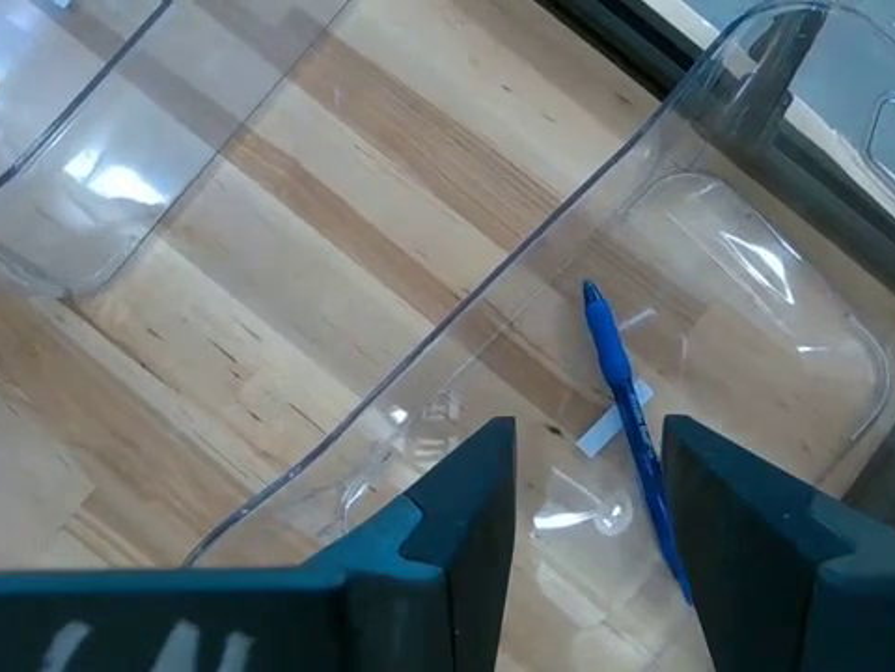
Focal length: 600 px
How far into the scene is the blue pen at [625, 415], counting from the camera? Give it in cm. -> 25.6cm
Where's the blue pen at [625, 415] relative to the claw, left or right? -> right
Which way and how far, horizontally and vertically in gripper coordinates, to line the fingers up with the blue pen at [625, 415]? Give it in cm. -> 2.6cm right / 6.5cm down
